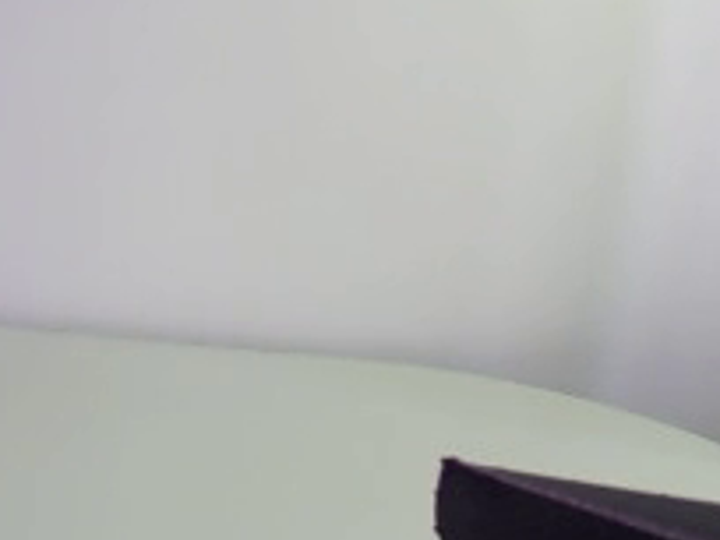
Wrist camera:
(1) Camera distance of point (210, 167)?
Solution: ~29.6 inches
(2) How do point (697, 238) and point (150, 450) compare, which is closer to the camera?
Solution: point (150, 450)
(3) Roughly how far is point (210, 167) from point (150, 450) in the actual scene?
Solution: ~11.7 inches
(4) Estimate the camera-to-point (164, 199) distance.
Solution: ~29.7 inches
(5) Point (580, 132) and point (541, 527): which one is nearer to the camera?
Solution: point (541, 527)
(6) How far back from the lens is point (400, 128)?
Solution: ~30.2 inches
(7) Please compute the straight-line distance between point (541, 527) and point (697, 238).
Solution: ~33.0 inches
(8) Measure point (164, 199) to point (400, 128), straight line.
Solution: ~9.4 inches
